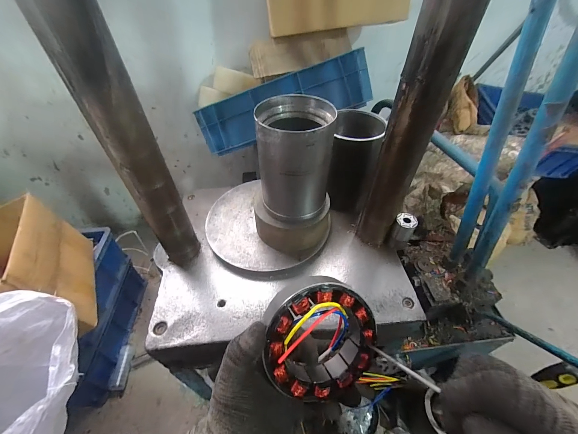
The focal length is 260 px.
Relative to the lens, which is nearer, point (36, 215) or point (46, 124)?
point (36, 215)

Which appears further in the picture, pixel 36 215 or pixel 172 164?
pixel 172 164

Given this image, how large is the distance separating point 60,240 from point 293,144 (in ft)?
1.996

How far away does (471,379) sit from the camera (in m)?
0.179

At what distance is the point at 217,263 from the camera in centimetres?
50.6

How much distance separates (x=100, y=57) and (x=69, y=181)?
1.044 metres

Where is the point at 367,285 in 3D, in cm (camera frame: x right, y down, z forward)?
(14.6, 12.6, 47.5)

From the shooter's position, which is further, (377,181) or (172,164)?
(172,164)

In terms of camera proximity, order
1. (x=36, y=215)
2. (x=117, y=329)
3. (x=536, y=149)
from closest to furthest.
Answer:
1. (x=536, y=149)
2. (x=36, y=215)
3. (x=117, y=329)

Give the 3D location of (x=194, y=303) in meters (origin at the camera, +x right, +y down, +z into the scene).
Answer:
(-0.165, 0.152, 0.449)

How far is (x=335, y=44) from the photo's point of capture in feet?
2.049

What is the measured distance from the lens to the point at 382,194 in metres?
0.456

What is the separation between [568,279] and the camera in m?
0.955

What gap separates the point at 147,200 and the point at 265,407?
32.6 centimetres

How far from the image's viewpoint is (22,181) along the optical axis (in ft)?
3.283

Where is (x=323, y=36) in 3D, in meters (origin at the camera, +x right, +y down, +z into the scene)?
(0.082, -0.436, 0.621)

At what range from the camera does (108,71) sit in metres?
0.275

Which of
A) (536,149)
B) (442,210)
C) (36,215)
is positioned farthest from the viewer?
(442,210)

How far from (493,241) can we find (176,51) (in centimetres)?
93.4

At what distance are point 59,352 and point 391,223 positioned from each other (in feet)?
1.864

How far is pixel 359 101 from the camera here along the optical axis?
0.614 m

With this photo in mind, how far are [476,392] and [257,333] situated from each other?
0.166m

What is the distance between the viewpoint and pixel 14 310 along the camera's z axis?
388 millimetres
